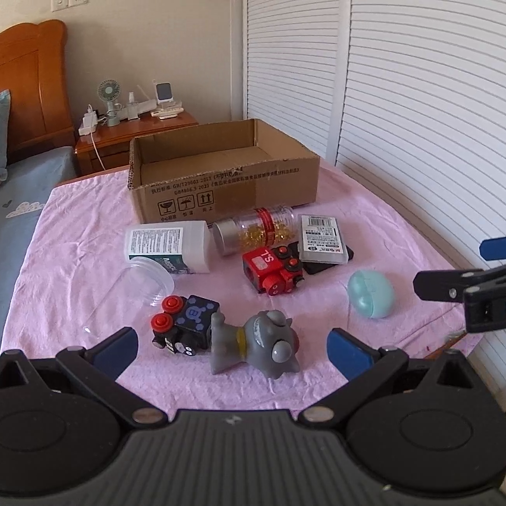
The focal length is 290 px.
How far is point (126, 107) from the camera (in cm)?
106.5
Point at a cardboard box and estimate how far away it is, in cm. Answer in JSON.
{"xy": [211, 173], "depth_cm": 33.1}
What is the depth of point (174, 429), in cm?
5.4
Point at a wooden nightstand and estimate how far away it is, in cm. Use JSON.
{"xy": [111, 141], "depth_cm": 92.1}
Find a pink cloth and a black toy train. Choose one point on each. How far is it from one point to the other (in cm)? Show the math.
Pink cloth: at (71, 274), depth ≈ 32.1 cm
Black toy train: at (181, 329), depth ≈ 23.6 cm
Offset across the image ≈ 16.3 cm
Depth offset = 32.1 - 23.6 = 8.5 cm
Straight-line distance = √(offset across the image² + depth offset²) = √(16.3² + 8.5²) = 18.4 cm
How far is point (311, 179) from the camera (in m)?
0.382
